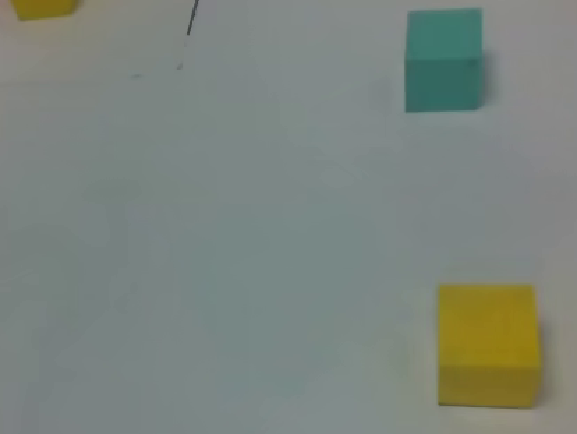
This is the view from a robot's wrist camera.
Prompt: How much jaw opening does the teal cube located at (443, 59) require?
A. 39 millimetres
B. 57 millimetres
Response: A

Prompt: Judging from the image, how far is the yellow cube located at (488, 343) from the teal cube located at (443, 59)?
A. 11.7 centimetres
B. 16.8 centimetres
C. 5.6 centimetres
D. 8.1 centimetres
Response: B

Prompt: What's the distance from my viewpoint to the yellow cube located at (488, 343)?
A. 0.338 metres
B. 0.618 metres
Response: A

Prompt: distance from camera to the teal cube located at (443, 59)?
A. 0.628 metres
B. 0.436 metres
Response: B

